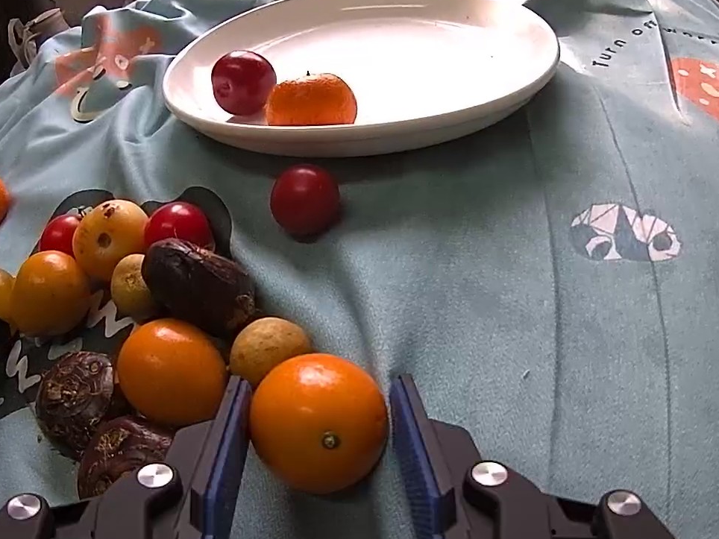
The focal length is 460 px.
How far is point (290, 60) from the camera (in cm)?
31.4
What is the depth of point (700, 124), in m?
0.188
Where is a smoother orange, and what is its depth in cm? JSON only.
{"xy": [312, 101], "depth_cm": 20.4}
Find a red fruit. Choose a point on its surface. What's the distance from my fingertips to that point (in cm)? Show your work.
Where the fingertips would meet: pixel (328, 399), depth ~ 12.9 cm
Red fruit: pixel (303, 201), depth ~ 18.6 cm
Ahead = object depth - fingertip depth = 18.6 - 12.9 = 5.7 cm
Right of the fingertips ~ -1.0 cm
Down from the fingertips ~ -6.5 cm
Total distance = sqrt(ahead**2 + right**2 + down**2) = sqrt(5.7**2 + (-1.0)**2 + (-6.5)**2) = 8.7 cm
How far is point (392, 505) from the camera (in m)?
0.119
